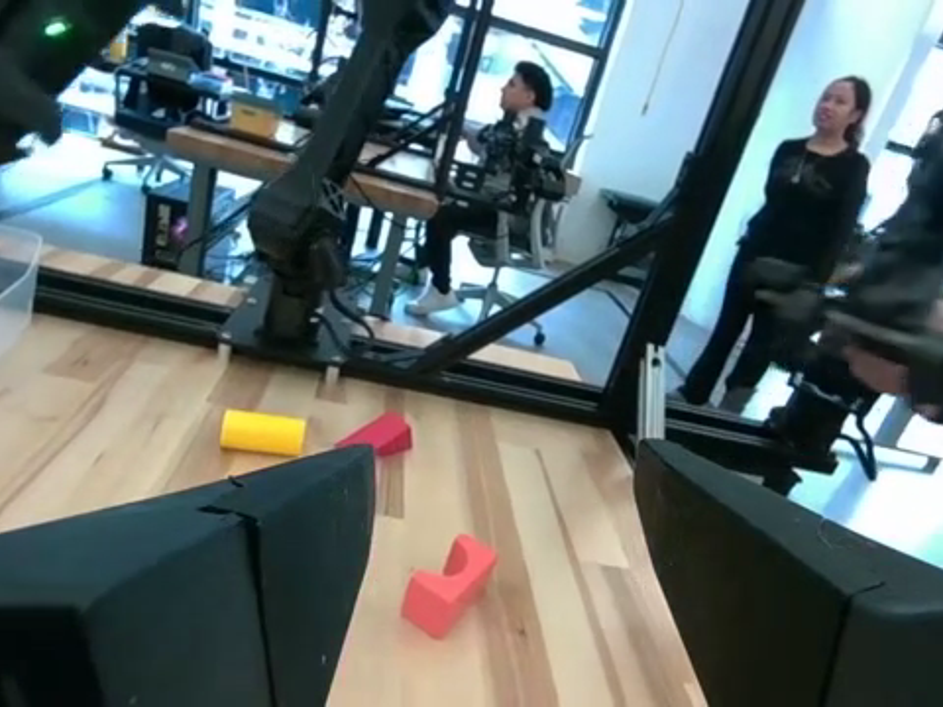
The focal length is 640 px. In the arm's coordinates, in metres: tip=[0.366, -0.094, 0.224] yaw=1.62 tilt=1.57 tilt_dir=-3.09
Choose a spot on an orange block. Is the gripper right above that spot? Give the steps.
Orange block: pixel (443, 596)
Where the gripper would land: below the picture
Error right in the picture ≈ 0.042 m
Error up in the picture ≈ 0.204 m
Picture right, in the arm's axes = (cos(yaw), sin(yaw)) = (cos(1.62), sin(1.62)) = (-0.049, 0.999)
Picture up, in the arm's axes = (-sin(yaw), cos(yaw)) = (-0.999, -0.049)
Move = error right × picture right + error up × picture up = 0.042 × (-0.049, 0.999) + 0.204 × (-0.999, -0.049) = (-0.206, 0.032) m
Target = tip + move = (0.366, -0.094) + (-0.206, 0.032) = (0.160, -0.062) m
Length of the move = √((-0.206)² + 0.032²) = 0.208 m
Lined up (within 0.02 m)? 0.208 ≥ 0.02, so no
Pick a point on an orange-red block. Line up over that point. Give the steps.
Orange-red block: pixel (389, 435)
Where the gripper would land: below the picture
Error right in the picture ≈ -0.006 m
Error up in the picture ≈ 0.396 m
Picture right, in the arm's axes = (cos(yaw), sin(yaw)) = (cos(1.62), sin(1.62)) = (-0.049, 0.999)
Picture up, in the arm's axes = (-sin(yaw), cos(yaw)) = (-0.999, -0.049)
Move = error right × picture right + error up × picture up = -0.006 × (-0.049, 0.999) + 0.396 × (-0.999, -0.049) = (-0.395, -0.025) m
Target = tip + move = (0.366, -0.094) + (-0.395, -0.025) = (-0.029, -0.119) m
Length of the move = √((-0.395)² + (-0.025)²) = 0.396 m
Lined up already (within 0.02 m)? 0.396 ≥ 0.02, so no
